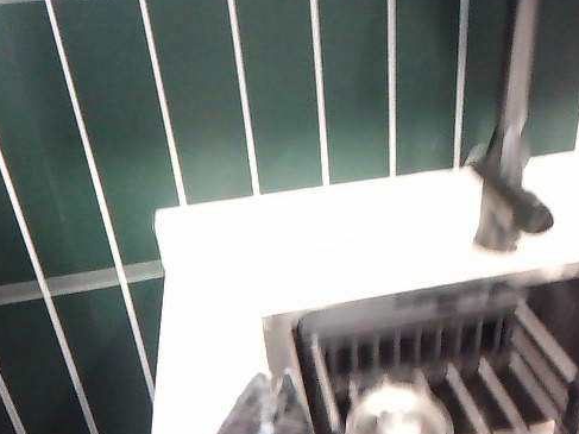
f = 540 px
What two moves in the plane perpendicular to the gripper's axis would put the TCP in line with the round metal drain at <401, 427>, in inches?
right by 2.7, then down by 12.1
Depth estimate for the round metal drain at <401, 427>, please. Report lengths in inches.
17.2
